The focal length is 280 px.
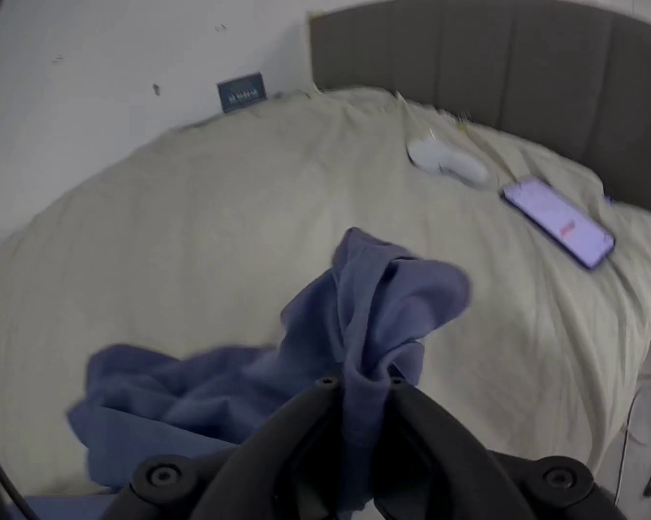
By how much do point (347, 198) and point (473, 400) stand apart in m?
0.26

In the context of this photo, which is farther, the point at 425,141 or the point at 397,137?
the point at 397,137

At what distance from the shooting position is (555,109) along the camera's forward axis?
0.27 metres

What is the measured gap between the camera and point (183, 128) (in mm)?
811

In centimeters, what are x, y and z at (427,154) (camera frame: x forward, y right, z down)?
(36.3, 14.6, -15.5)

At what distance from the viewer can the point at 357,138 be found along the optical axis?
0.46 m

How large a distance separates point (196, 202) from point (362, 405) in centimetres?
39.2

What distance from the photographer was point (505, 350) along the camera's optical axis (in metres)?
0.18

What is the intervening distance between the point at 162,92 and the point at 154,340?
946mm

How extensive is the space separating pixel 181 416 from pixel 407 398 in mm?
167

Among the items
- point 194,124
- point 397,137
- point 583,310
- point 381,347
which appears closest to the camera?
point 381,347

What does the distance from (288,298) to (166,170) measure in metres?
0.47

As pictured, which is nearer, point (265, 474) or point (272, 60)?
point (265, 474)

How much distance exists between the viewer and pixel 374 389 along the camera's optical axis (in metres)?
0.08

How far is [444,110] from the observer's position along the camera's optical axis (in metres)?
0.47

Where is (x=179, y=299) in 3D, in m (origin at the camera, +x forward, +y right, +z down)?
(0.263, -0.152, 0.041)

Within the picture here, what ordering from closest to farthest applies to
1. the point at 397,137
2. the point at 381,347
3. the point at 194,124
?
the point at 381,347 → the point at 397,137 → the point at 194,124

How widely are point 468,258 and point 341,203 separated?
16.3 cm

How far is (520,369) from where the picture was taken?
0.542ft

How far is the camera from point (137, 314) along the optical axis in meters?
0.25

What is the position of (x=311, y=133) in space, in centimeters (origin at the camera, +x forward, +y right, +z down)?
(50.5, -3.3, -24.9)

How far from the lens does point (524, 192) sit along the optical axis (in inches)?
11.80
